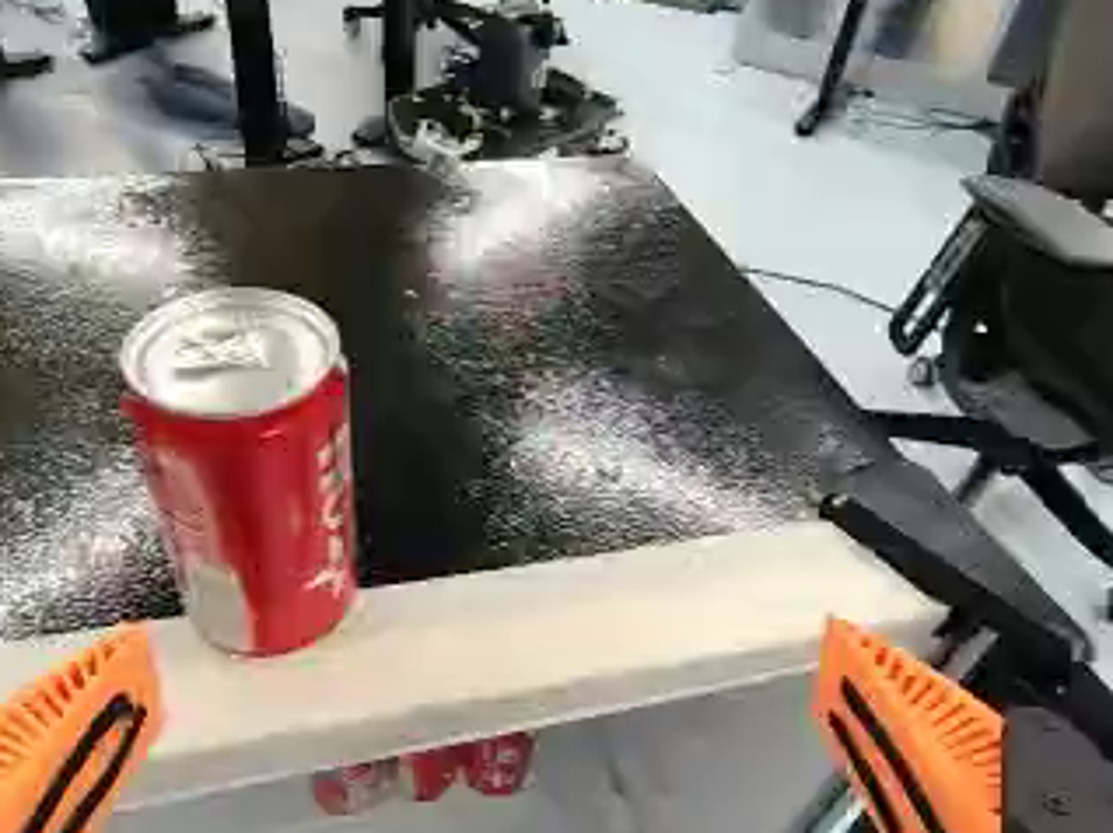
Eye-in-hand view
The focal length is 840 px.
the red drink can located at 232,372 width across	5.4 cm
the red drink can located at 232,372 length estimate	10.9 cm
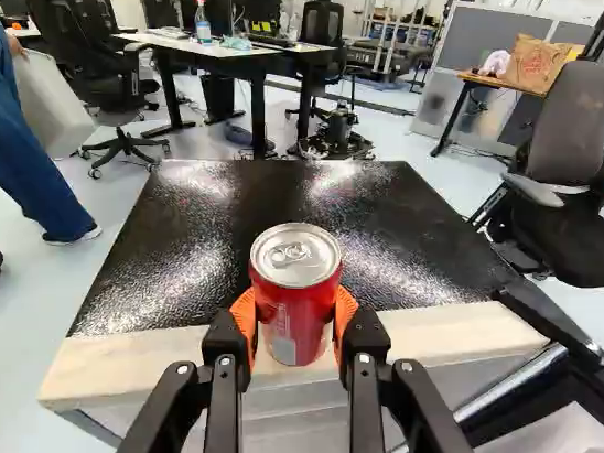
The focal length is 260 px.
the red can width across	4.9 cm
